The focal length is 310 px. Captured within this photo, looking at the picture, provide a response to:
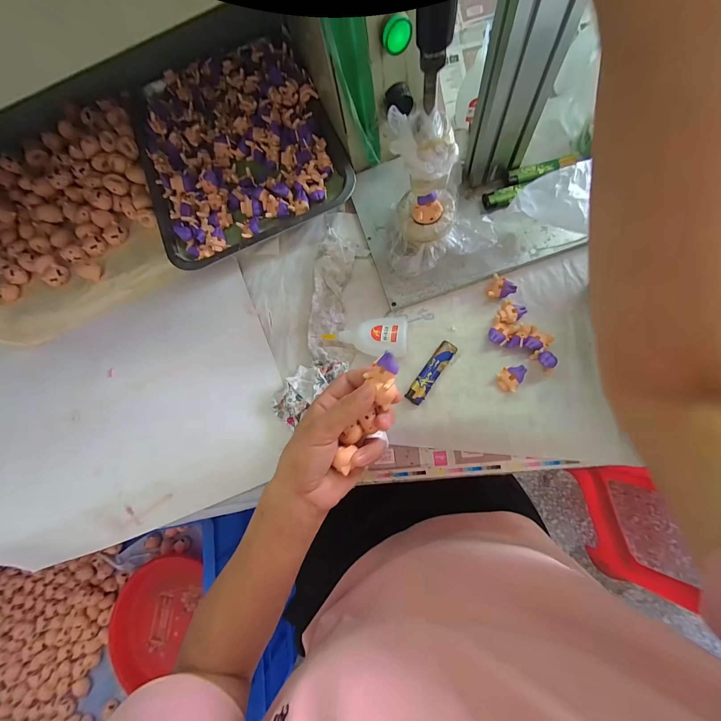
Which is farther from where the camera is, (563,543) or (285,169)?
(563,543)

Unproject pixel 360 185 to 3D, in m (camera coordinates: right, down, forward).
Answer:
(0.000, -0.237, 0.424)

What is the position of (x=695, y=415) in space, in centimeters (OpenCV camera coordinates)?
(18.8, 3.1, 17.6)

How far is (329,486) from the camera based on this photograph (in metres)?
0.27

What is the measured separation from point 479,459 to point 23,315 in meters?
0.65

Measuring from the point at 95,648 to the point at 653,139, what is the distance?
104.5 centimetres

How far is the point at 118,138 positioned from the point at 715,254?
641 mm

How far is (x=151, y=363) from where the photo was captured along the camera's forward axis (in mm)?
416

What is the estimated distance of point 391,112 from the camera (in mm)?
253

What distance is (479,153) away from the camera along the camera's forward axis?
1.165 ft

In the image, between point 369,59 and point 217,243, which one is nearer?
point 369,59

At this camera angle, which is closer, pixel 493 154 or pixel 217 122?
pixel 493 154

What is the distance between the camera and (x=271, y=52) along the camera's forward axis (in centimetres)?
44.2

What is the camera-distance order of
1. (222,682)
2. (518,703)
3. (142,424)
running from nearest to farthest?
(518,703), (222,682), (142,424)

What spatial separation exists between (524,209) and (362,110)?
211 mm

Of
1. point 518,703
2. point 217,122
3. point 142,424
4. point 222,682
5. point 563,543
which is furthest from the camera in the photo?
point 563,543

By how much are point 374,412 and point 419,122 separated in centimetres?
23.6

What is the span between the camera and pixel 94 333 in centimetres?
43.3

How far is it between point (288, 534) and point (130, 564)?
2.067ft

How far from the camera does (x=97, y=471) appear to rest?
0.39 m

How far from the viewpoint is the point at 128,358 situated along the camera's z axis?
0.42 metres

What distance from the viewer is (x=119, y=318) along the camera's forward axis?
1.418ft

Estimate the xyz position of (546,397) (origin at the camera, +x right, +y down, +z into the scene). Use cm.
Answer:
(20.4, 4.1, 34.3)
